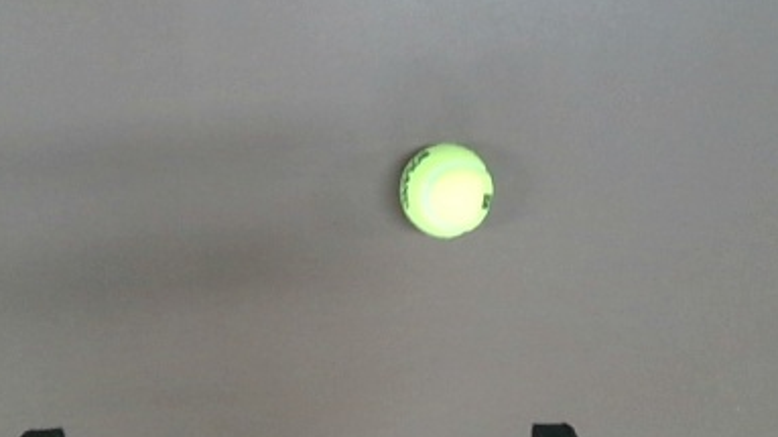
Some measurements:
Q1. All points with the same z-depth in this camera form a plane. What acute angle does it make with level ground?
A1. 15°.

